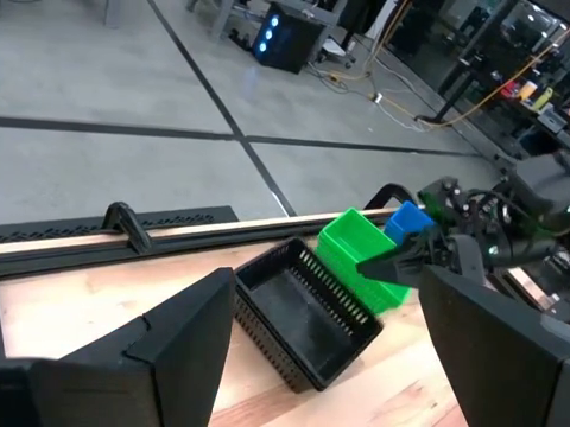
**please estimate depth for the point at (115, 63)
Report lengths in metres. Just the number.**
2.321

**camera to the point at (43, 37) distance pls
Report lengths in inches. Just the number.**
85.2

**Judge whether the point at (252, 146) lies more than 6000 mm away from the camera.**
no

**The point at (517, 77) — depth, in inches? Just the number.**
159.2

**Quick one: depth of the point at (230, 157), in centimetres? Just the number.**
220.4

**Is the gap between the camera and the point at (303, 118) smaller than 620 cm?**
yes

